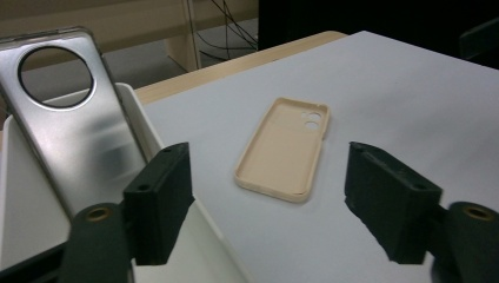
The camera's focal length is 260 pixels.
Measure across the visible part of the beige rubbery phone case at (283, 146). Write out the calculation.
Actual size ≈ 8.2 cm
Edges: (252, 138), (318, 155)
Size in the image = √((318 − 252)² + (155 − 138)²) = 68 px
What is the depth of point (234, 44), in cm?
209.8
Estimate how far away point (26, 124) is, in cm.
20.6
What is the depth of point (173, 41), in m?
1.879
